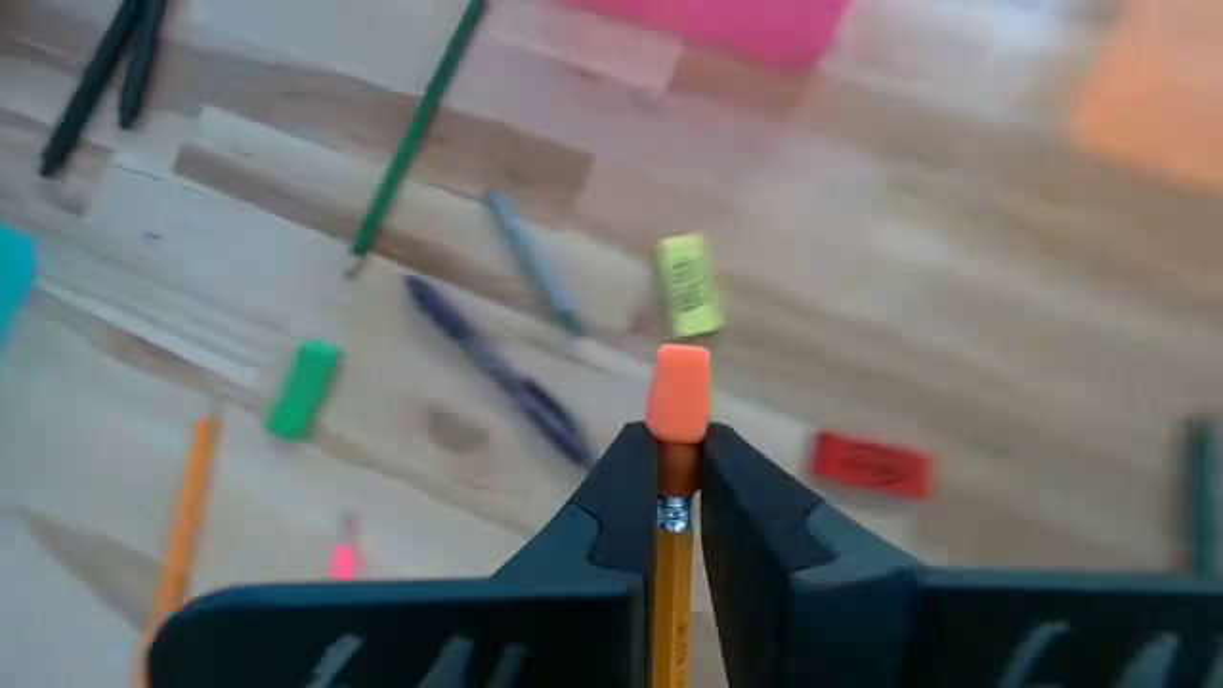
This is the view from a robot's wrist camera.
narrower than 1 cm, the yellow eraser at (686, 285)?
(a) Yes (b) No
(b) No
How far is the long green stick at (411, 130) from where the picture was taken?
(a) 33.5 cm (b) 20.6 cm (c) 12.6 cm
(a) 33.5 cm
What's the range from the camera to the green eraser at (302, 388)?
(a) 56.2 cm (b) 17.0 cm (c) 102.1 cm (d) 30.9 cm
(d) 30.9 cm
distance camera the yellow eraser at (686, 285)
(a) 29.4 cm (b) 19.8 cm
(a) 29.4 cm
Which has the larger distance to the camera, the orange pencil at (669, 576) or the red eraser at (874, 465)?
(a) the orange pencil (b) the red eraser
(b) the red eraser
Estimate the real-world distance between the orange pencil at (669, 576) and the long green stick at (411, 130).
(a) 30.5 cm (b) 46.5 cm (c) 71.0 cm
(a) 30.5 cm
